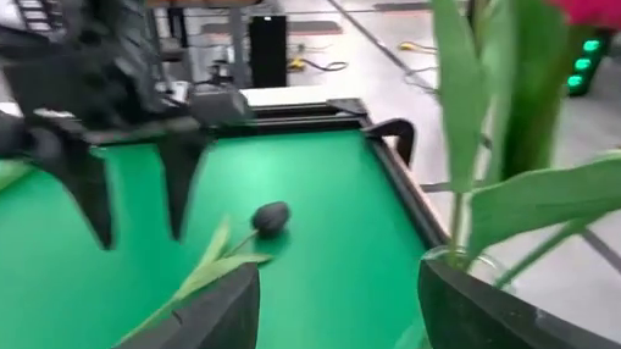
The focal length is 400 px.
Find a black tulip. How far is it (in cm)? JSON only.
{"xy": [273, 214], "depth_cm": 42.6}
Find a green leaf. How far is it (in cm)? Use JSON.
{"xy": [463, 89], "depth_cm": 18.7}
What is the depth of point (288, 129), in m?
0.62
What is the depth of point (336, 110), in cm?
65.8
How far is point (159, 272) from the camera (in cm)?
39.4
